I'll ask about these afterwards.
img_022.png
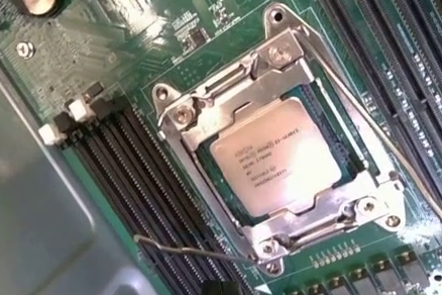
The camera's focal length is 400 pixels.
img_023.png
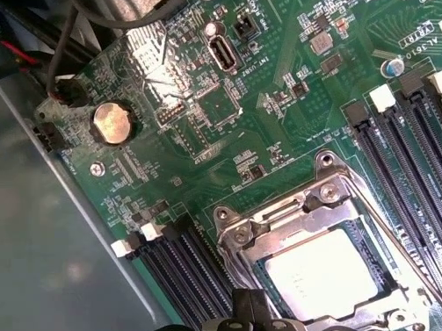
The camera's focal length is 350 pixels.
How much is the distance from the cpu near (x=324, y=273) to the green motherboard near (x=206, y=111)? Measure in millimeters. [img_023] Roughly 94 mm in a straight line.
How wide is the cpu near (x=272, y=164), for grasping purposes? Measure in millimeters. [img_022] That'd be about 43 mm.
